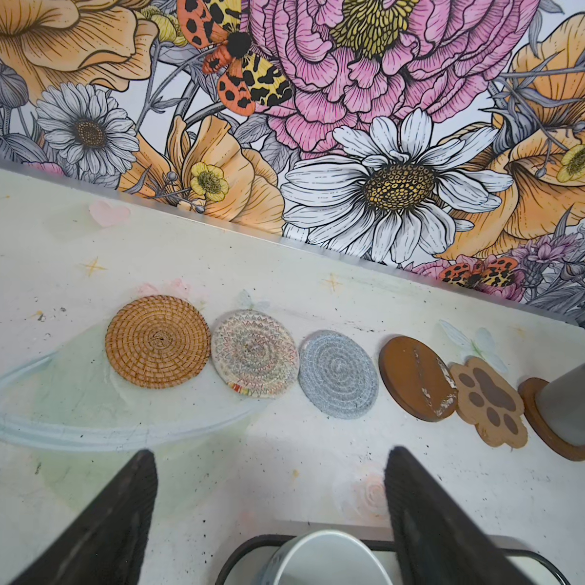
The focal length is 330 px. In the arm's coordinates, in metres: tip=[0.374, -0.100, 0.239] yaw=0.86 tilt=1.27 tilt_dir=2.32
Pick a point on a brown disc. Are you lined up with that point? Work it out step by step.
Brown disc: pixel (415, 377)
Where the gripper would land if it went straight down: (173, 572)
Gap right in the picture ≈ 0.271 m
Gap up in the picture ≈ 0.188 m
Picture right, in the arm's axes = (cos(yaw), sin(yaw)) = (cos(0.86), sin(0.86)) = (0.652, 0.758)
Picture up, in the arm's axes = (-sin(yaw), cos(yaw)) = (-0.758, 0.652)
Move = gap right × picture right + gap up × picture up = 0.271 × (0.652, 0.758) + 0.188 × (-0.758, 0.652) = (0.034, 0.328) m
Goal = tip + move = (0.374, -0.100) + (0.034, 0.328) = (0.408, 0.228) m
Length of the move = √(0.034² + 0.328²) = 0.330 m
Lined up (within 0.02 m)? 0.330 ≥ 0.02, so no
